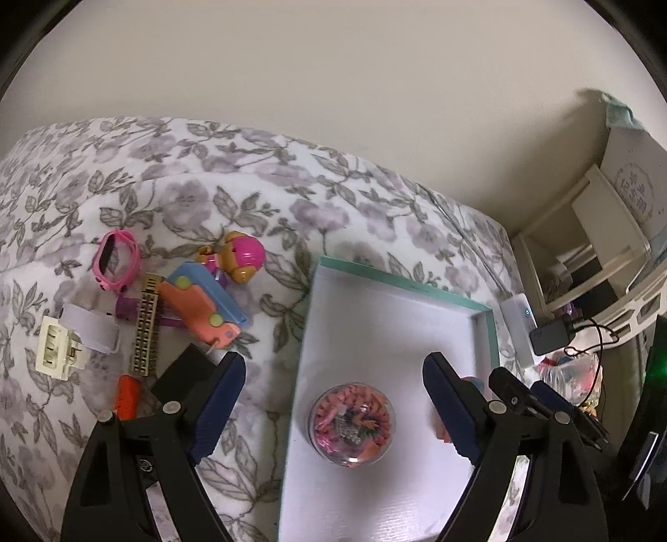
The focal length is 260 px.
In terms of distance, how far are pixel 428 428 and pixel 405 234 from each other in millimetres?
239

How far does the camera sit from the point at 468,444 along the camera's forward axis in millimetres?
64

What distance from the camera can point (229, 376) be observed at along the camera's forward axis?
0.092 m

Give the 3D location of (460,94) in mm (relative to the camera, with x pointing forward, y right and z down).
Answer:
(281, 201, -303)

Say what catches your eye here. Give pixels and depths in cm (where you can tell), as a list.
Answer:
- loose toys (200, 300): 17.2 cm
- clear ball (352, 422)
- teal-rimmed box (493, 333): 26.9 cm

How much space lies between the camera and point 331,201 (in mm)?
308

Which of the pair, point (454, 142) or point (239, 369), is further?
point (454, 142)

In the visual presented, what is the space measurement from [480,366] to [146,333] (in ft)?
1.151

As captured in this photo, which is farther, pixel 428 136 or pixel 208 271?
pixel 428 136

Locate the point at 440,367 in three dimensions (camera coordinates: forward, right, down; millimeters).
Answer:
(94, 44, 33)

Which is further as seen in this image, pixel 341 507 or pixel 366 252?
pixel 366 252

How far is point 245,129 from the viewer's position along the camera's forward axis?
0.329 metres

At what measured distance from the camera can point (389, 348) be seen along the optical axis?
243 millimetres

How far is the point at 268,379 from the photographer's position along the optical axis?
7.77 inches

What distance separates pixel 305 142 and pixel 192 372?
35.5cm

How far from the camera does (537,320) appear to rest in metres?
0.404

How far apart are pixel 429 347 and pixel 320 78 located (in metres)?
0.394

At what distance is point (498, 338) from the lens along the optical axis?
0.308 meters
